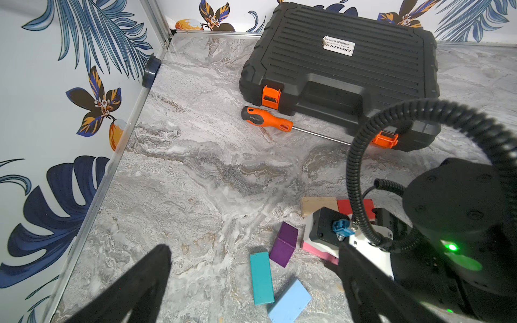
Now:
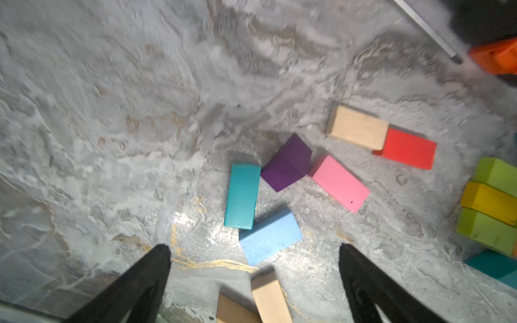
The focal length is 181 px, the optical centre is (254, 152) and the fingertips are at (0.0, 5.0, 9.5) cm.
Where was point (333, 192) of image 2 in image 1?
[321, 255]
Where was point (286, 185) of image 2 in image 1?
[288, 260]
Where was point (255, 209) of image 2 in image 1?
[273, 285]
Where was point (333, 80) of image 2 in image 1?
[295, 182]
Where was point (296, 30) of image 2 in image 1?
[265, 164]
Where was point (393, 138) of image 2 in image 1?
[342, 204]
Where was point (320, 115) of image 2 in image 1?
[294, 205]
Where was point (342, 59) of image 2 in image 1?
[295, 169]
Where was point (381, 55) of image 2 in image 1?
[317, 160]
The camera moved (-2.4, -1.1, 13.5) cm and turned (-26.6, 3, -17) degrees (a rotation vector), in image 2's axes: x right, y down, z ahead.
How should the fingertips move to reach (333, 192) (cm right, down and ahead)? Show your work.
Match in image 1: (321, 255)
Lens distortion: small, but non-square pixels can throw off triangulation
Depth ≈ 18.8 cm
Right of the camera ≈ 8.2 cm
Down from the camera ≈ 3.9 cm
Offset = (right, down, depth) − fingertips = (8.2, 3.9, 18.8) − (0.0, 5.0, 9.5) = (8.2, -1.1, 9.3) cm
Between the fingers? no
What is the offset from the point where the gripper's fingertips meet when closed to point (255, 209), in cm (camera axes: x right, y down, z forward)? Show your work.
Match in image 1: (273, 285)
Lens distortion: small, but non-square pixels can throw off triangulation
Depth ≈ 18.3 cm
Right of the camera ≈ 0.0 cm
Down from the camera ≈ 5.3 cm
Offset = (right, down, depth) − fingertips = (0.0, 5.3, 18.3) − (0.0, 5.0, 9.5) = (0.0, 0.3, 8.8) cm
Between the fingers? no
